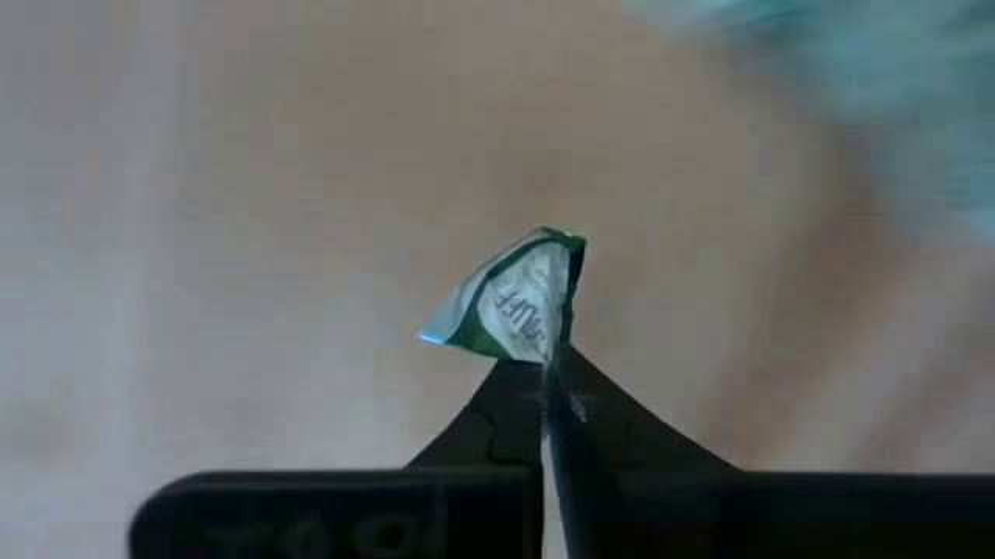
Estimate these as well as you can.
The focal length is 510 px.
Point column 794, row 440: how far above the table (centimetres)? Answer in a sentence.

Measured up from the table, point column 794, row 440 is at 0.0 centimeters.

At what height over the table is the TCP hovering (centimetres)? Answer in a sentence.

To bring its tips level with the table, the hand must descend 1.6 centimeters.

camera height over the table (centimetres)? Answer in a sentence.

The camera is 10.6 centimeters above the table.

